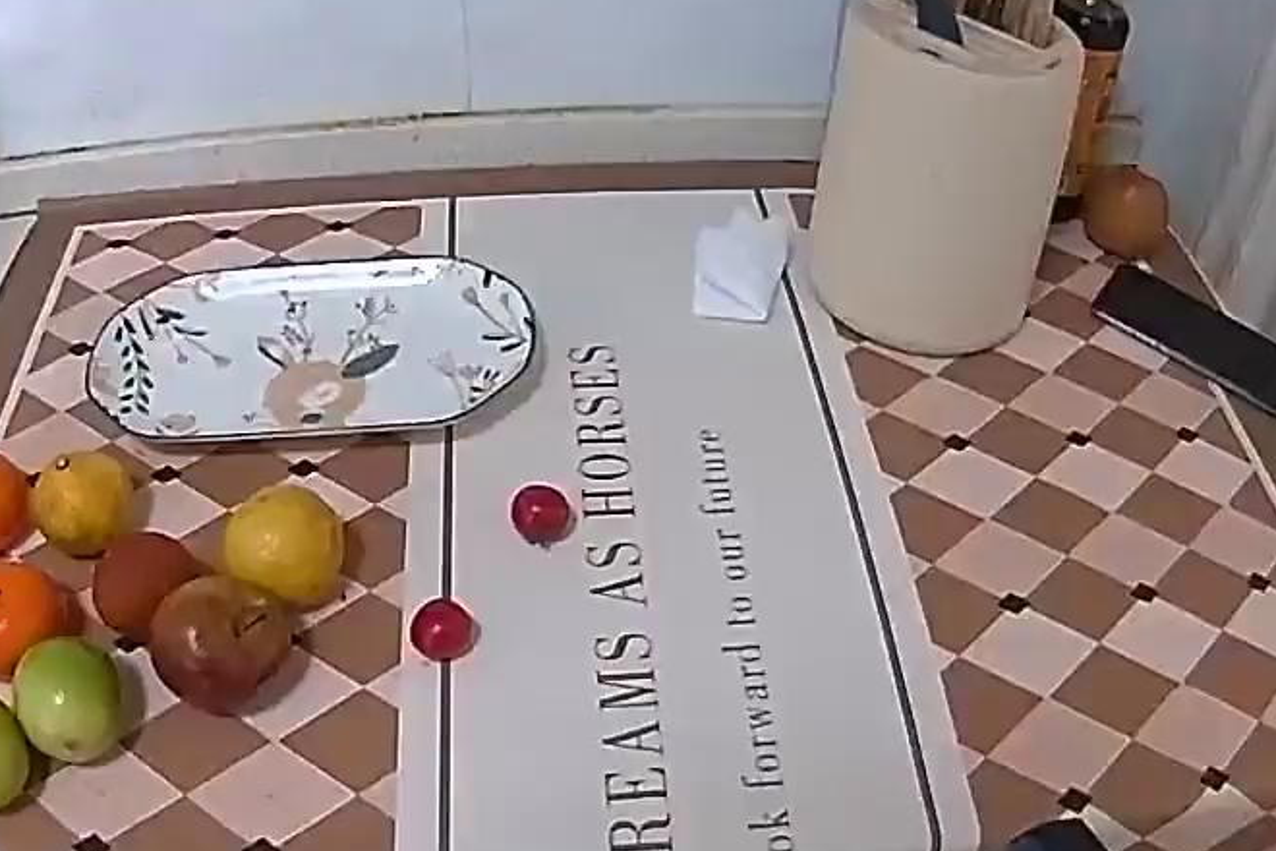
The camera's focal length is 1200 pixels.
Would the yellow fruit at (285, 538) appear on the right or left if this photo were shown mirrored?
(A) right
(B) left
A
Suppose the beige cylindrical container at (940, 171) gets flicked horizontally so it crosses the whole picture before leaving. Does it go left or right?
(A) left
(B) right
A
